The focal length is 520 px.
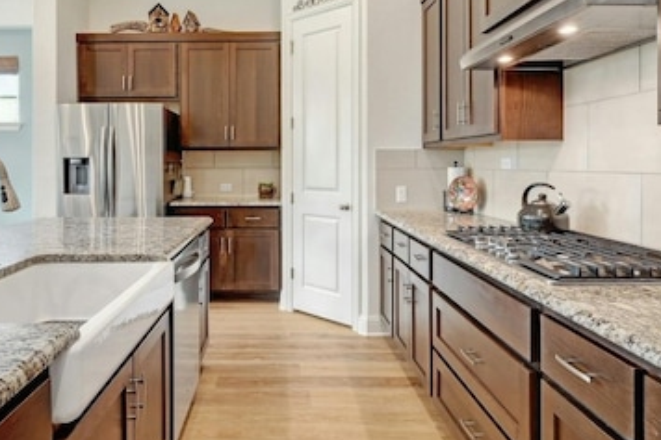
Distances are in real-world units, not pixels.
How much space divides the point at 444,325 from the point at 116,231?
153cm

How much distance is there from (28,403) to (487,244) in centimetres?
163

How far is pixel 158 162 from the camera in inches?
165

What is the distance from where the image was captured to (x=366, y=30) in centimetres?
370

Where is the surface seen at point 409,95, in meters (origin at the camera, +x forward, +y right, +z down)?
(3.81, 0.55, -0.91)

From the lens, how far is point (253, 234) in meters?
4.67

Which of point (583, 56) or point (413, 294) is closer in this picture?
point (583, 56)

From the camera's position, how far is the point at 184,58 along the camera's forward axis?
15.6 feet

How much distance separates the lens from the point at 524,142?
106 inches

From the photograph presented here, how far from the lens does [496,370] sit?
1.76 metres

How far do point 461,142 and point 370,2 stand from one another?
1342 millimetres

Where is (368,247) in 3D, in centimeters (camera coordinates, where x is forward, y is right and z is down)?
(384, 25, 18)

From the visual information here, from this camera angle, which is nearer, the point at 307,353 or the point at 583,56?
the point at 583,56

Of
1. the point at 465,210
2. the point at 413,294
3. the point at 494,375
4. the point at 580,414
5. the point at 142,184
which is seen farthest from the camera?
the point at 142,184

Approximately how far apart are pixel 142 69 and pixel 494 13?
3.61 meters

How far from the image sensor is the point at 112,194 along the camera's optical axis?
4.16 meters

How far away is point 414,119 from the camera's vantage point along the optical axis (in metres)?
3.83

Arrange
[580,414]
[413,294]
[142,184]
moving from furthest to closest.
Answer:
[142,184]
[413,294]
[580,414]

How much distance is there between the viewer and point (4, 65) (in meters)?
5.29

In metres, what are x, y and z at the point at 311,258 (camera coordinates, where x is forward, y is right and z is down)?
(4.24, -0.18, 0.29)

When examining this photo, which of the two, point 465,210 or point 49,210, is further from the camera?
point 49,210

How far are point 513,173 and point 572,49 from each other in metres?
1.09

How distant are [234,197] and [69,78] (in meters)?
1.91
